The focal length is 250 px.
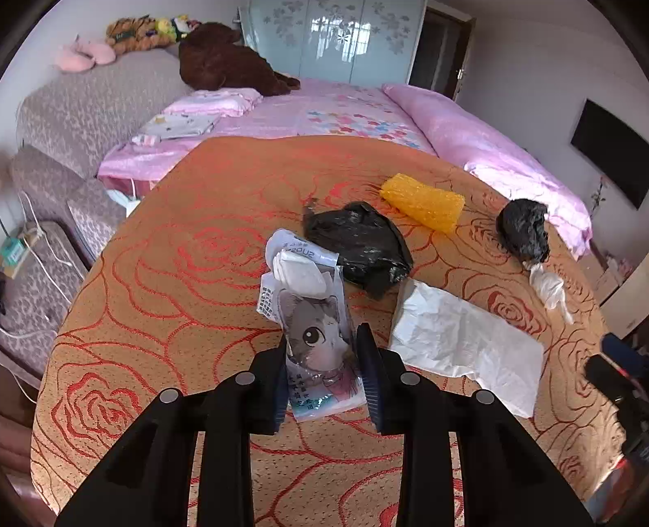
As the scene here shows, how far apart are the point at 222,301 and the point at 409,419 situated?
118mm

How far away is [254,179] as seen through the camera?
0.23 m

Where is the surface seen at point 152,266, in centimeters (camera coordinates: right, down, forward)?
(-11.8, 0.2, 14.5)

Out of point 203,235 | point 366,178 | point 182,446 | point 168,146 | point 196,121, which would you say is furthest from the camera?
point 196,121

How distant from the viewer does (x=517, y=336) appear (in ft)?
0.45

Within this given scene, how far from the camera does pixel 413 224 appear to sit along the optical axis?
0.22m

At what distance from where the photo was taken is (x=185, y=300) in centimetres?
13.5

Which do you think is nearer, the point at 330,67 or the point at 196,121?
the point at 196,121

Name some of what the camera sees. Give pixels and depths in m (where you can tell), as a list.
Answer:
- cat-print packet (315, 324): 0.092 m
- crumpled black bag (358, 246): 0.125 m
- white wad (548, 285)
- yellow sponge (423, 200): 0.217 m
- orange rose-patterned bedspread (182, 293): 0.137 m

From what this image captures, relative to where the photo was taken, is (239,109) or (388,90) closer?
(239,109)

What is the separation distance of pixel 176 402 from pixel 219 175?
0.22 m

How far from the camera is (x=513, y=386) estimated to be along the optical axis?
0.12m

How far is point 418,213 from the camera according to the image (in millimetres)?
212

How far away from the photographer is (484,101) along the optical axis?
2.39 m

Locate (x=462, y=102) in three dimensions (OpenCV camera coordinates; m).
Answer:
(2.141, -2.540, 2.913)

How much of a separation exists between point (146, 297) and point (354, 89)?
1.98 metres

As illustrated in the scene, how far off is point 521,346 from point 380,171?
9.31 inches

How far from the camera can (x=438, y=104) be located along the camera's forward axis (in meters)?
1.04
